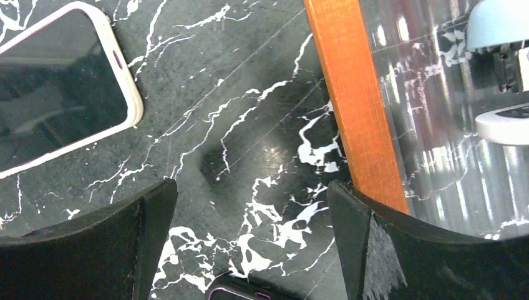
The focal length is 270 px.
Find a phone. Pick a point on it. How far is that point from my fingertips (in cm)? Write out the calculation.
Where the fingertips would meet: at (250, 185), depth ≈ 14.9 cm
Phone: at (70, 99), depth ≈ 17.0 cm
Ahead = object depth - fingertip depth = 17.0 - 14.9 = 2.1 cm
Right of the fingertips ≈ -11.6 cm
Down from the fingertips ≈ -5.1 cm
Straight-line distance = √(ahead² + right² + down²) = √(2.1² + (-11.6)² + (-5.1)²) = 12.8 cm
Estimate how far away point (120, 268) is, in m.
0.09
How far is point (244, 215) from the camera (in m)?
0.17
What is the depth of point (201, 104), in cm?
16.1
